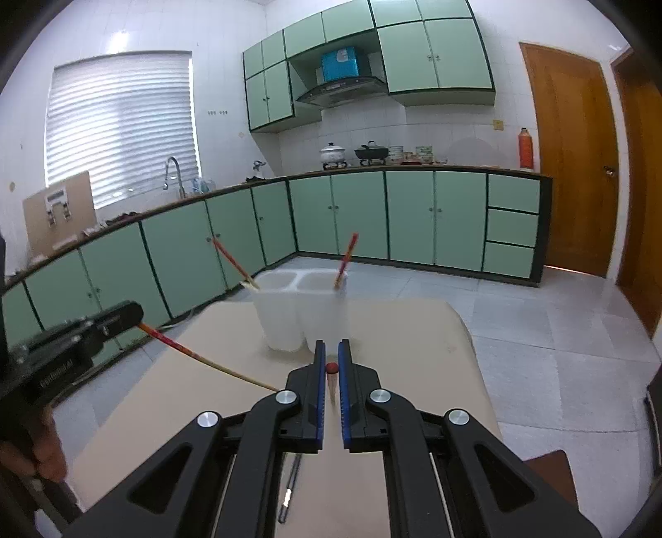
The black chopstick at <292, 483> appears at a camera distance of 8 inches.
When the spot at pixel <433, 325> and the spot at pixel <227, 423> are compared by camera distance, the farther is the spot at pixel <433, 325>.
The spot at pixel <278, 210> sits 86 inches from the camera.
